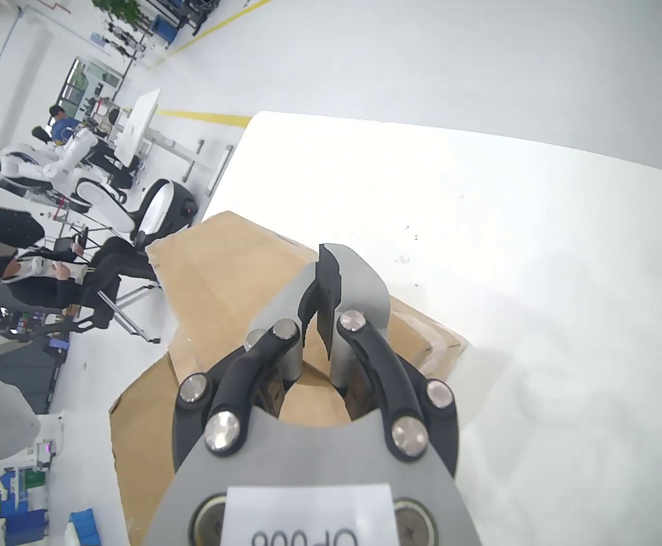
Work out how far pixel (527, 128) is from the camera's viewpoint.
797 mm.
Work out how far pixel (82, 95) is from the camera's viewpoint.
4939 mm.
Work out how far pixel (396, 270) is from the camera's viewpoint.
339 mm.
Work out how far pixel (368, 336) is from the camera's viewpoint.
82 mm.
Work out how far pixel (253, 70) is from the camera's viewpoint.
2148 mm.
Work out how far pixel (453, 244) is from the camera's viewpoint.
298 mm.
